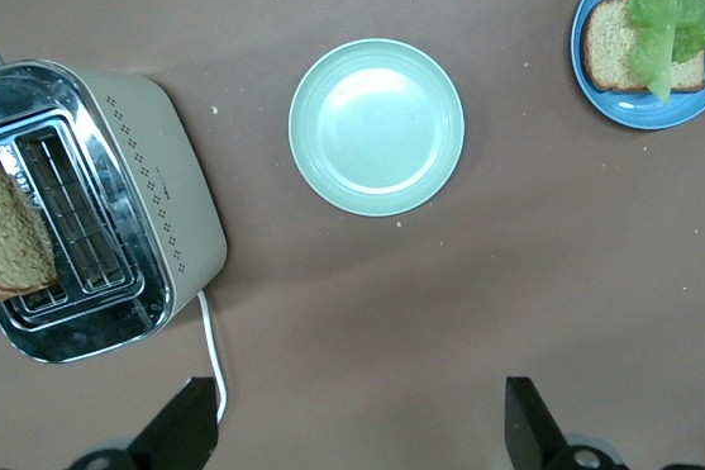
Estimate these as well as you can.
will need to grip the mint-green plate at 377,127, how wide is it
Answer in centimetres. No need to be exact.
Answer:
About 20 cm.
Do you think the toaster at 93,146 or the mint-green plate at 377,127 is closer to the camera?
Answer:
It looks like the toaster is nearer.
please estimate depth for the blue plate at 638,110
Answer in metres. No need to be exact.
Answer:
The blue plate at 638,110 sits about 0.57 m away.
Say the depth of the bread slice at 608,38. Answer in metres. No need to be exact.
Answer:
Estimated at 0.55 m.
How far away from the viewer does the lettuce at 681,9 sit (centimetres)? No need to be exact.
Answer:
53 cm from the camera.
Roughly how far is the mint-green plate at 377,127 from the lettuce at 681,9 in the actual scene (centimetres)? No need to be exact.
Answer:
~36 cm
